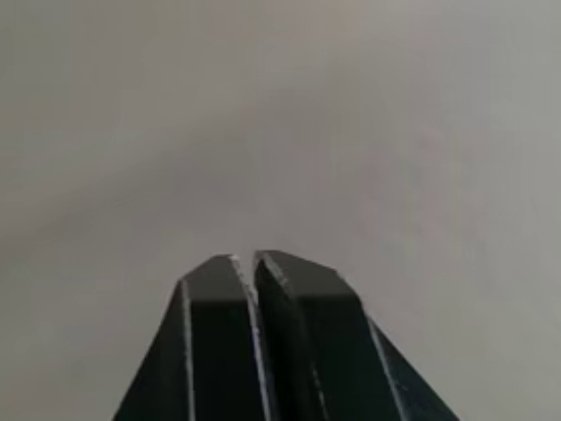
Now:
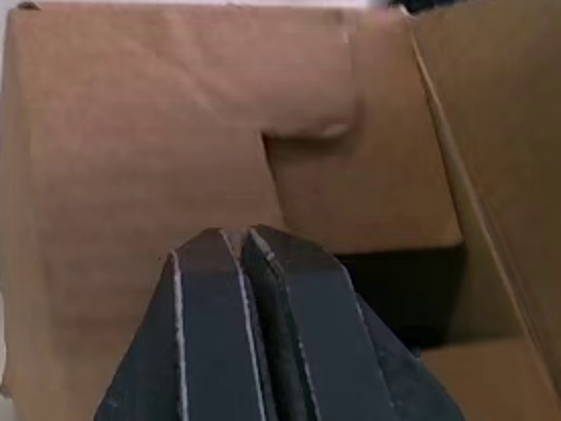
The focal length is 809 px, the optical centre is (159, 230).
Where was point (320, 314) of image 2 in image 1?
on the gripper
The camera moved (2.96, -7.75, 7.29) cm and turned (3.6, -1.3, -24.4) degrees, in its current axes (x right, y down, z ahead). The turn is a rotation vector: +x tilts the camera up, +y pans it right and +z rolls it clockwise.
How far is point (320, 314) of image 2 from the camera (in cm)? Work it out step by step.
Match in image 1: it moves with the camera, so can't triangulate
Depth by eye ≈ 7.2 cm
